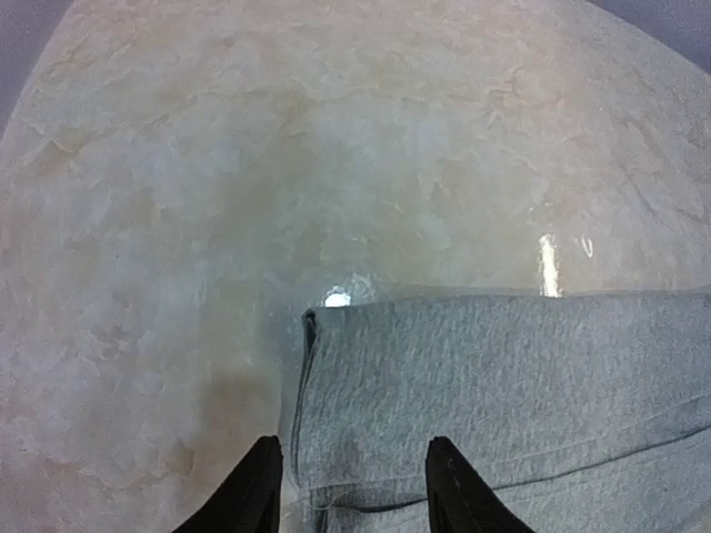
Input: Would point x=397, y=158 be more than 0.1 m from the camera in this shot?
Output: yep
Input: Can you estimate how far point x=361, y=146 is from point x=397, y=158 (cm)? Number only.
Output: 2.3
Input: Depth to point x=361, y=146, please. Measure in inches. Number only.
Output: 8.7
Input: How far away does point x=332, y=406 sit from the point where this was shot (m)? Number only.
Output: 0.181
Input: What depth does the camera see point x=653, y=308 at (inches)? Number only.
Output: 9.0
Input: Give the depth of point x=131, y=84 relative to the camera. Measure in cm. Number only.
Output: 20.9
